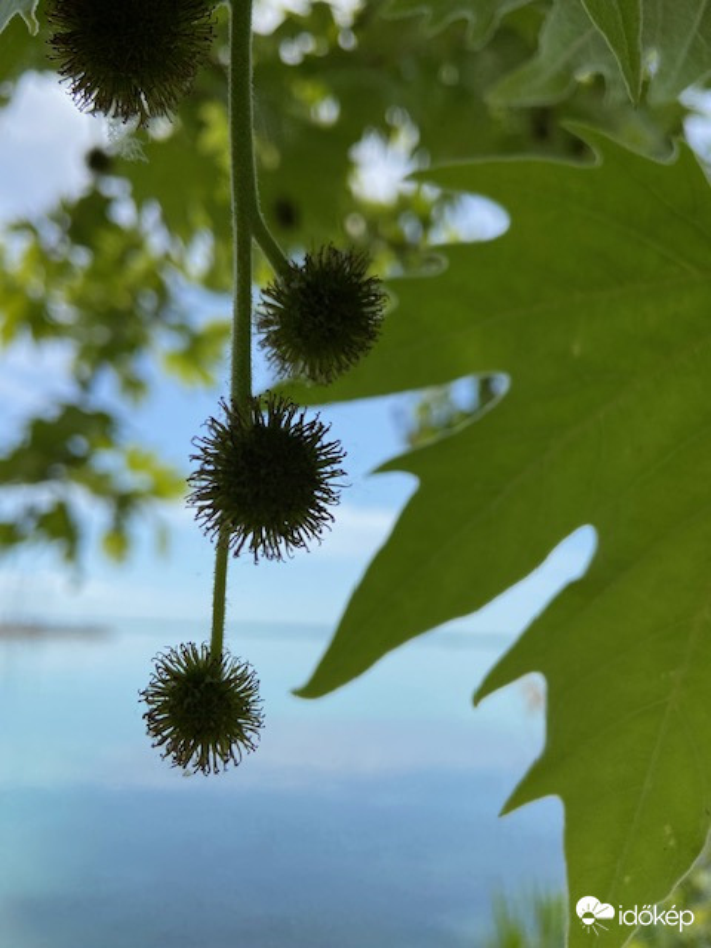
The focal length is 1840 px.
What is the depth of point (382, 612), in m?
0.456
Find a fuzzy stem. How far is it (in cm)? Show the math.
Location: (219, 597)
Edges: (215, 658), (222, 536)
Size in pixels = √((222 - 215)² + (658 - 536)²) = 122 px
Physical size ≈ 2.3 cm
Depth = focal length × physical size / size in pixels = 1840 × 2.3 / 122 = 34.7 cm
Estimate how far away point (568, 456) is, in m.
0.462
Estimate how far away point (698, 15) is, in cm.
40.7
